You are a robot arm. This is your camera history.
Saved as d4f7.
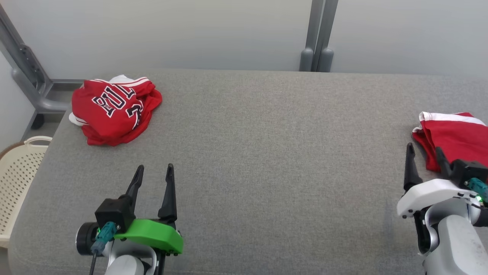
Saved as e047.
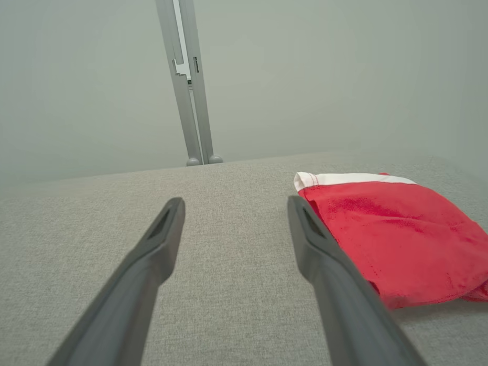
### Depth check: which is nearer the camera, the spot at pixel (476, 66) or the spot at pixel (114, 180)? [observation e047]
the spot at pixel (114, 180)

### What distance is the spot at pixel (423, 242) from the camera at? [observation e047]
22.3 centimeters

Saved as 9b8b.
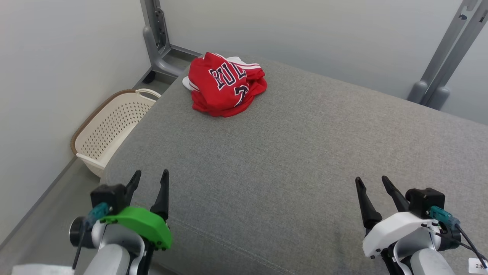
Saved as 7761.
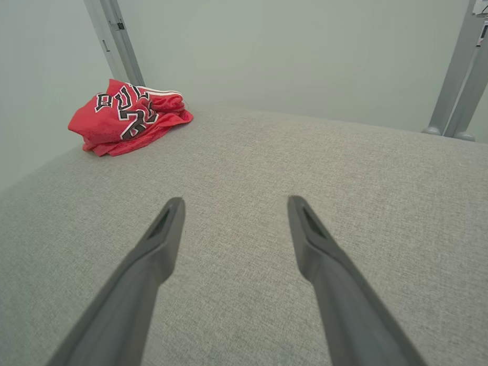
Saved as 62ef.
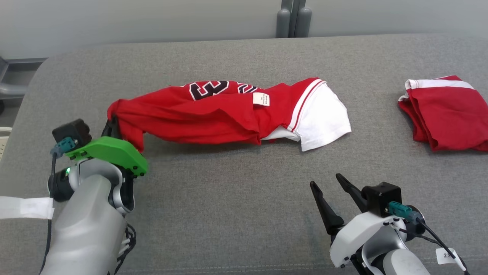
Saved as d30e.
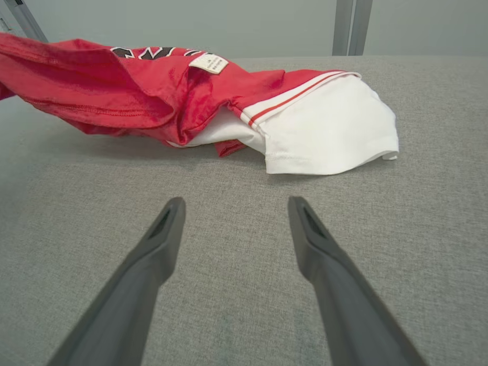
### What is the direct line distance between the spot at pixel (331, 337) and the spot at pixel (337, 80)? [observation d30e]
26.6 centimeters

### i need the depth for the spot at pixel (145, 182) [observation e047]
40.2 centimeters

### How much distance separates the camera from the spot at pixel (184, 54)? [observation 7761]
84.6 centimeters

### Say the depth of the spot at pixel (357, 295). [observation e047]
6.7 centimeters

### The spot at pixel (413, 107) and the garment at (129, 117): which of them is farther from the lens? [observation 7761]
the spot at pixel (413, 107)

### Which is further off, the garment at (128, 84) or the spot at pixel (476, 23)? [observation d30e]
the spot at pixel (476, 23)

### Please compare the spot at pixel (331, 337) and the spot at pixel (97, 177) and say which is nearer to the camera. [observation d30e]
the spot at pixel (331, 337)

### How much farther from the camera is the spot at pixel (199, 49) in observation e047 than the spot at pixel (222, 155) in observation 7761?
25.3 centimeters

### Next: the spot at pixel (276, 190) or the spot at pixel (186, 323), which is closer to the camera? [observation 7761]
the spot at pixel (186, 323)

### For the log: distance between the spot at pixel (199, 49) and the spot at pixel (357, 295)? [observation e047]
66.2 centimeters

